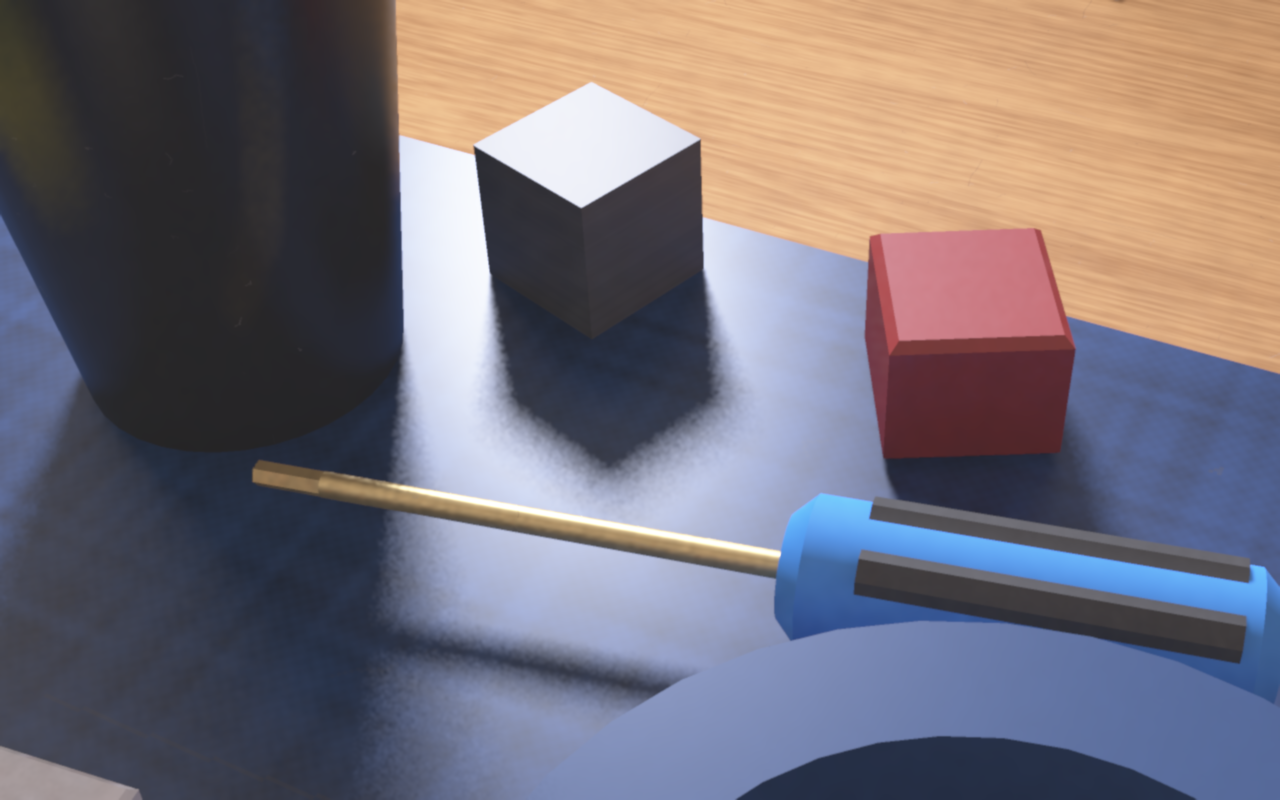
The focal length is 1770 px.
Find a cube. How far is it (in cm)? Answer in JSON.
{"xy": [591, 207], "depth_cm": 26.2}
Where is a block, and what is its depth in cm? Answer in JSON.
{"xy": [966, 344], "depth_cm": 23.9}
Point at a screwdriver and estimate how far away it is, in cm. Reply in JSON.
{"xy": [926, 571], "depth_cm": 20.9}
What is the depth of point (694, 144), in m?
0.27
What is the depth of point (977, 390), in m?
0.24
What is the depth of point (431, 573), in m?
0.24
